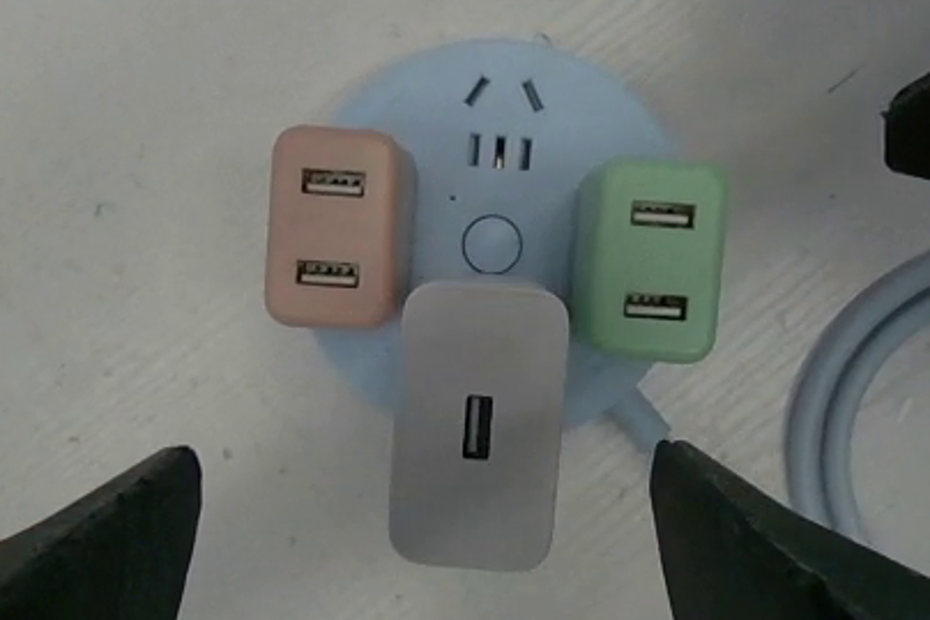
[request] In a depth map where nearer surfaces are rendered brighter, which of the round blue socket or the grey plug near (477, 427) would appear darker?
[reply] the round blue socket
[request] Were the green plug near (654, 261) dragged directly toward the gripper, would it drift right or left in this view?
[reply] left
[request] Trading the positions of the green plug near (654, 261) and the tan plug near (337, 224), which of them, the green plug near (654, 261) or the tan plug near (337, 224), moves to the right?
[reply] the tan plug
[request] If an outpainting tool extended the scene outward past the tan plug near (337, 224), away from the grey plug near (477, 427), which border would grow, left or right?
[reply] left
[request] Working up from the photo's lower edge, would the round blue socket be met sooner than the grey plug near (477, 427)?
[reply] no
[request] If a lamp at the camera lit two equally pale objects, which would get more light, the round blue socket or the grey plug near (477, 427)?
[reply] the grey plug
